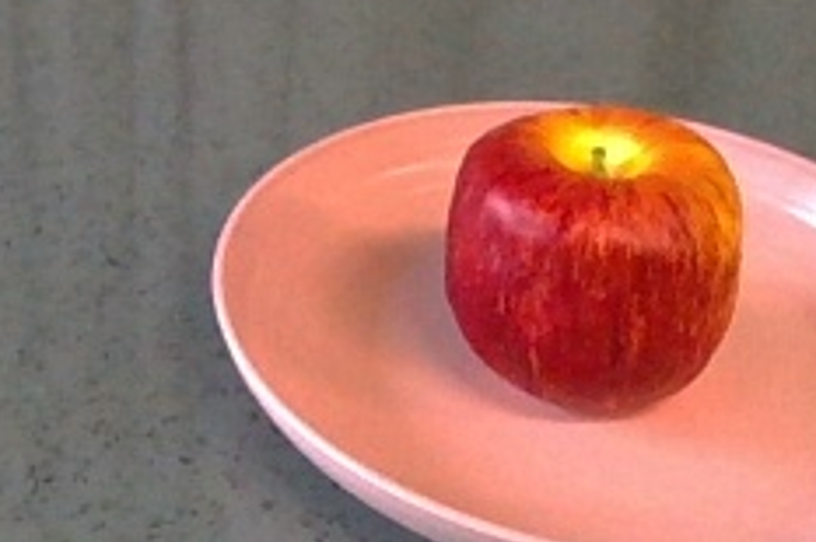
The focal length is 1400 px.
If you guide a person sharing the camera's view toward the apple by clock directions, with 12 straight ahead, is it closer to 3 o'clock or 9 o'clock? 3 o'clock
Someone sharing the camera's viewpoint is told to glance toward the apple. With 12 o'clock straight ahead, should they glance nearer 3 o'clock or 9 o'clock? 3 o'clock
